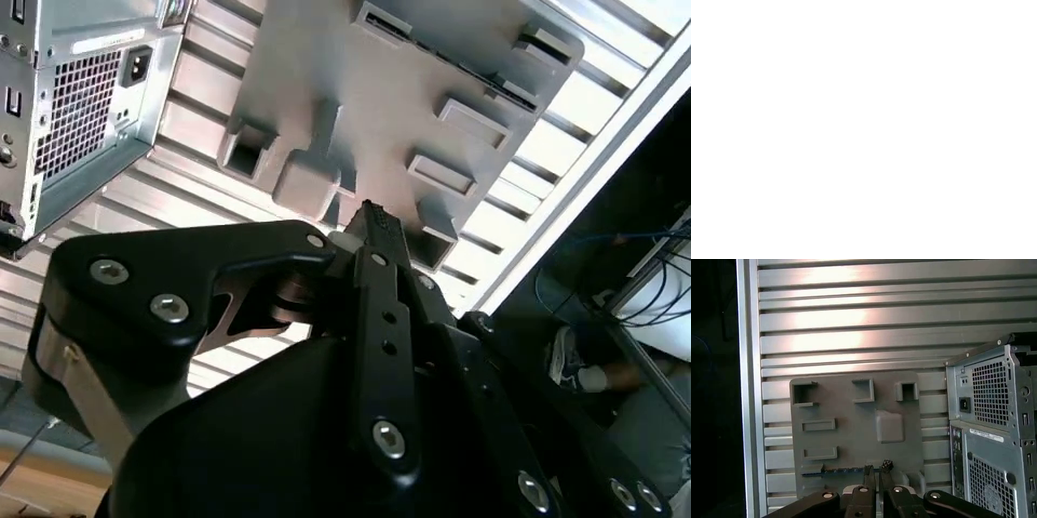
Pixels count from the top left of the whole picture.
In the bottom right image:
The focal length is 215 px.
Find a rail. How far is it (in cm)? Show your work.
Pixel: (744, 394)
Endpoints: (741, 388), (761, 387)
Span in pixels = √((761 − 741)² + (388 − 387)²) = 20 px
Actual span ≈ 3.5 cm
Depth = focal length × actual span ÷ span in pixels = 215 × 3.5 ÷ 20 = 37.6 cm
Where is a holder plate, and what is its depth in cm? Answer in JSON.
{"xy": [853, 410], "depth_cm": 36.2}
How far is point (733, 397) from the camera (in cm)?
115.6
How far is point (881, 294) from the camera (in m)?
0.376
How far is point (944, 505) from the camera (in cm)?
10.0
